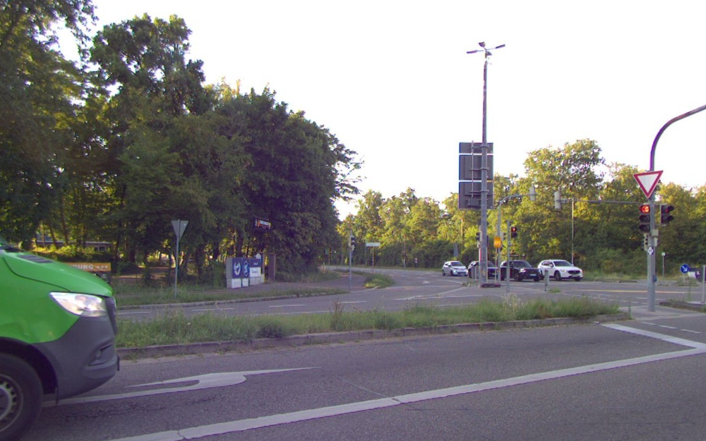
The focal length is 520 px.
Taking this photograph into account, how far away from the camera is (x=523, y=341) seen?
8.72 m

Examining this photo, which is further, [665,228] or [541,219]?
[541,219]

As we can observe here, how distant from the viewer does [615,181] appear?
264 ft

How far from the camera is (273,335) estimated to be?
8.12m

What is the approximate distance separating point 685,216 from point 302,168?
5183 centimetres

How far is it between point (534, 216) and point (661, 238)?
54.5 ft

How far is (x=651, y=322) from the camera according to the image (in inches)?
473

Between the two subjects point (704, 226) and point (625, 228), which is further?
point (625, 228)

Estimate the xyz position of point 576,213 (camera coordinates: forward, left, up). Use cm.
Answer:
(7571, -3122, 96)

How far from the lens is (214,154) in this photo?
31287 mm

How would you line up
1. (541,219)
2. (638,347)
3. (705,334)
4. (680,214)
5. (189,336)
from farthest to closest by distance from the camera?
(541,219), (680,214), (705,334), (638,347), (189,336)

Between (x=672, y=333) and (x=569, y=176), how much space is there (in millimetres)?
73605

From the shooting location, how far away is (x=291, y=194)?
3874cm

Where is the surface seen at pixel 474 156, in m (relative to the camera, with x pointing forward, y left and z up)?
(34.15, -7.65, 3.92)

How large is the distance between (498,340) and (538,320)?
10.7ft

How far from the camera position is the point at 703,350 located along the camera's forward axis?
8.37 meters

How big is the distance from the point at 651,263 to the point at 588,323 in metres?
60.5

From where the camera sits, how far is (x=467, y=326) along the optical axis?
1049cm

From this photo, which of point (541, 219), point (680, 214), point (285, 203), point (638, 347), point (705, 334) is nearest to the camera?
point (638, 347)

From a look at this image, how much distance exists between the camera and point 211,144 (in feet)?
100

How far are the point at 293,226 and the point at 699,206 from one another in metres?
60.2

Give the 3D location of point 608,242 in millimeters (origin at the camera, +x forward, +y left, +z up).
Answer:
(71648, -33749, -2947)

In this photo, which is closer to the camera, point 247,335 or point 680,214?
point 247,335
